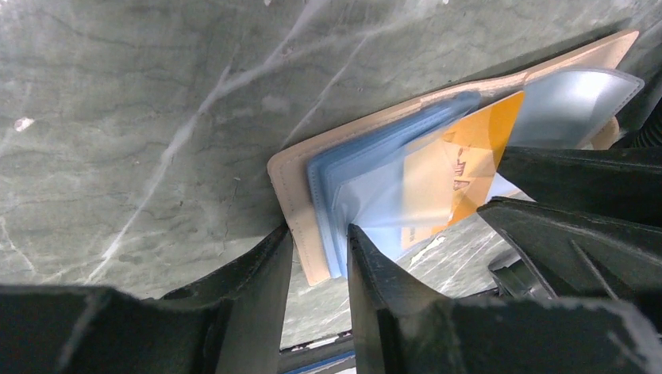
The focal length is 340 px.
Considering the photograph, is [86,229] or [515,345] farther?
[86,229]

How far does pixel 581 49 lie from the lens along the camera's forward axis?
0.138m

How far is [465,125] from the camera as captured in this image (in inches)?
5.17

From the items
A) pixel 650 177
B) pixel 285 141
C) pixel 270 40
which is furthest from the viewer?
pixel 650 177

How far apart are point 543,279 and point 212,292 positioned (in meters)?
0.153

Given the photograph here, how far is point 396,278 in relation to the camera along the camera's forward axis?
0.283ft

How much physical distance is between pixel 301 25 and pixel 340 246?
100 millimetres

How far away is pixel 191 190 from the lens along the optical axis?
0.366 ft

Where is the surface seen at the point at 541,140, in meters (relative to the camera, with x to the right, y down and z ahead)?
(0.101, -0.022, 0.163)

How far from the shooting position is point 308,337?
0.275 meters

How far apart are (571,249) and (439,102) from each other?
8.5 cm

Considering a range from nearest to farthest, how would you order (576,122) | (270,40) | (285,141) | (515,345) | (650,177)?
1. (515,345)
2. (270,40)
3. (285,141)
4. (650,177)
5. (576,122)

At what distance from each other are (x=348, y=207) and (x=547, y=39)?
9.9 cm

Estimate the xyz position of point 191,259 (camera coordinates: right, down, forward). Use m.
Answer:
(-0.057, 0.029, 0.139)

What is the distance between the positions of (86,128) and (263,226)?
0.073 metres

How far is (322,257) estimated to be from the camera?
17.0cm

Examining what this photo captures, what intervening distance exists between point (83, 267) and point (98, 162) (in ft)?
0.161

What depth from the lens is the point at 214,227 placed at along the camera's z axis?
130mm

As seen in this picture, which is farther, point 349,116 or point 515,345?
point 349,116

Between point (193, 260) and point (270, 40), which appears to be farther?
point (193, 260)

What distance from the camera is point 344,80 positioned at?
0.104m

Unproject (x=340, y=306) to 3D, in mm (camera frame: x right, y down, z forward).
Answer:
(7, 88, 252)

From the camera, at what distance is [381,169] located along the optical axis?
13.1cm
